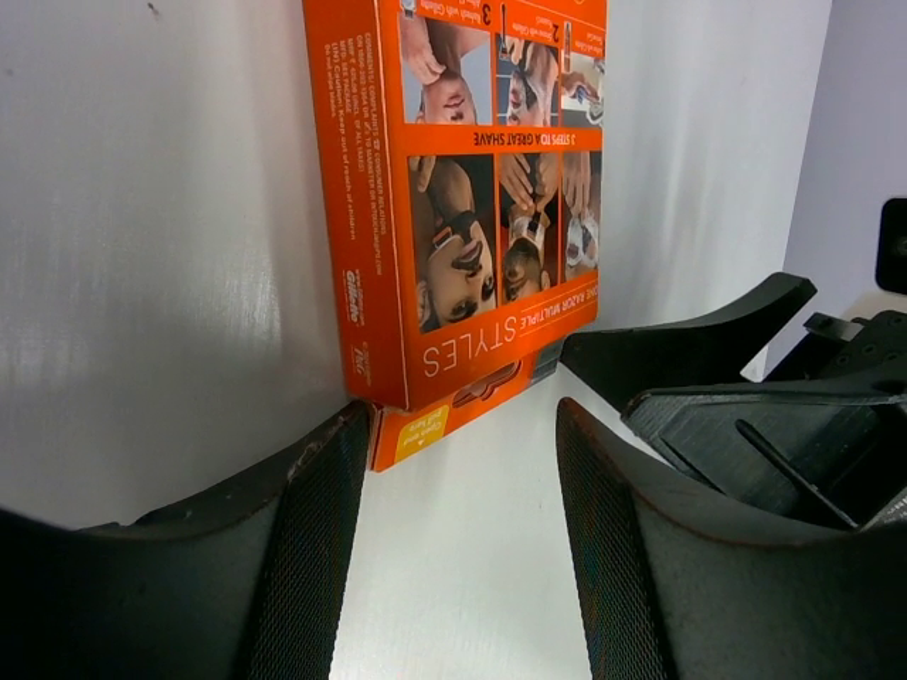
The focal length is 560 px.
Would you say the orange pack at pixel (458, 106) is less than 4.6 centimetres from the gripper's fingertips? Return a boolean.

false

